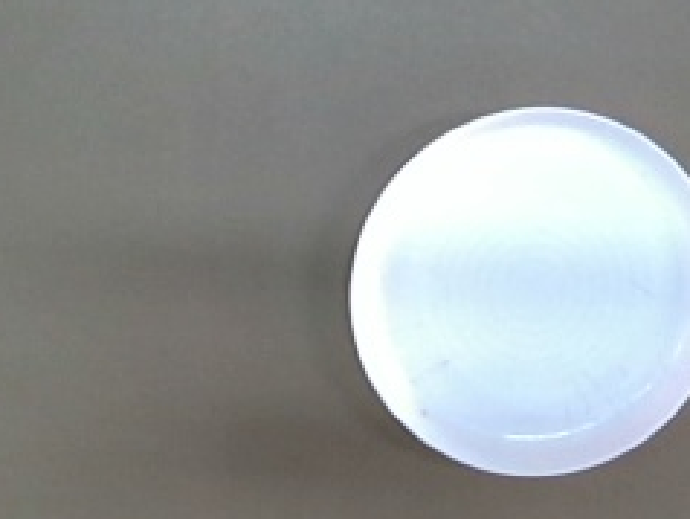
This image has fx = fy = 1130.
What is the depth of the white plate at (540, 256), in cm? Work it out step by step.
Physical size ≈ 18.3 cm
Edges: (536, 108), (536, 474)
Apparent size = 474 - 108 = 366 px
Distance from the camera = focal length × physical size / apparent size = 1130 × 18.3 / 366 = 56.5 cm
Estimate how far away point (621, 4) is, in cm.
54.1
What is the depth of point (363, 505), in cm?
59.3
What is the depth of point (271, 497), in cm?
59.2
